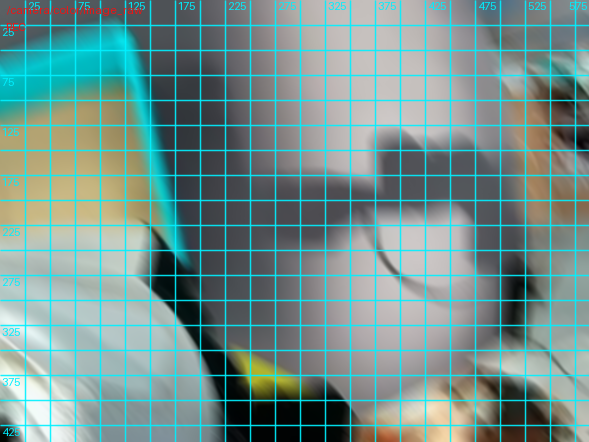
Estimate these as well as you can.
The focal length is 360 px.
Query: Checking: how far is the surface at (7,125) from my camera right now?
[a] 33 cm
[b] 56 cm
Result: [a]
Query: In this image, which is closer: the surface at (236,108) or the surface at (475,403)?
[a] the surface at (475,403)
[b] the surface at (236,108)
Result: [b]
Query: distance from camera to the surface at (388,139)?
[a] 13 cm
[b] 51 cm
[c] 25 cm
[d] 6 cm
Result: [b]
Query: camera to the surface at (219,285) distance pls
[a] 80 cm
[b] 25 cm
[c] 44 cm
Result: [c]
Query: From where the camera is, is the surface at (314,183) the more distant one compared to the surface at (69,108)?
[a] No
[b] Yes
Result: [b]
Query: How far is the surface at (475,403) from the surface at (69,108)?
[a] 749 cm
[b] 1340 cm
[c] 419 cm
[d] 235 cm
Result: [d]
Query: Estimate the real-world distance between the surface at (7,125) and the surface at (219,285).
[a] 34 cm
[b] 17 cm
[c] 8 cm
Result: [a]
